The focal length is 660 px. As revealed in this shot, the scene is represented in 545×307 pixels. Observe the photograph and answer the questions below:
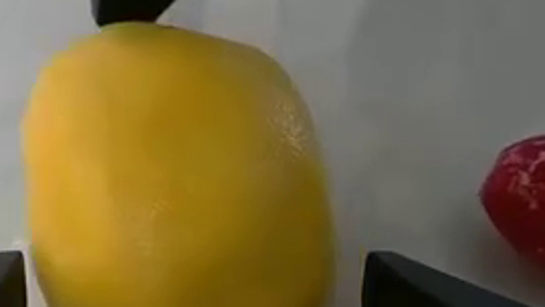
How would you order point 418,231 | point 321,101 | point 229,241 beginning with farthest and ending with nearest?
point 321,101
point 418,231
point 229,241

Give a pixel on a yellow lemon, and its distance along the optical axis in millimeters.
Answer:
(174, 213), 87 millimeters

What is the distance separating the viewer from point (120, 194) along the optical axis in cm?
8.8

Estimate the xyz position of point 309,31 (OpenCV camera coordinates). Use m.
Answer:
(0.009, -0.031, 0.176)

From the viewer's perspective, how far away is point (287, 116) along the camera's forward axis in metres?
0.101

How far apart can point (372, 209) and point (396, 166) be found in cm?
1.3

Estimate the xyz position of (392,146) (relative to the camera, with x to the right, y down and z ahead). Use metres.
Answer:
(0.025, -0.001, 0.153)

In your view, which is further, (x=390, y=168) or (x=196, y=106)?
(x=390, y=168)

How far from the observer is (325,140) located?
15.4 cm

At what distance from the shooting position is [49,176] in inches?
3.69

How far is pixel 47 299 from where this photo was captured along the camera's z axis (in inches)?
3.78

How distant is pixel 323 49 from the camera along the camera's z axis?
0.172 m

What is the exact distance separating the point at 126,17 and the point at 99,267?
54mm

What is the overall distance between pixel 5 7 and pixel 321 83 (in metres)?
0.093

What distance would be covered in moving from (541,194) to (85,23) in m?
0.118

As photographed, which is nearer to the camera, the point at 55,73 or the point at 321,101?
the point at 55,73

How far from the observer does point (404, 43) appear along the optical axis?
0.569 ft

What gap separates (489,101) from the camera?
16.2cm
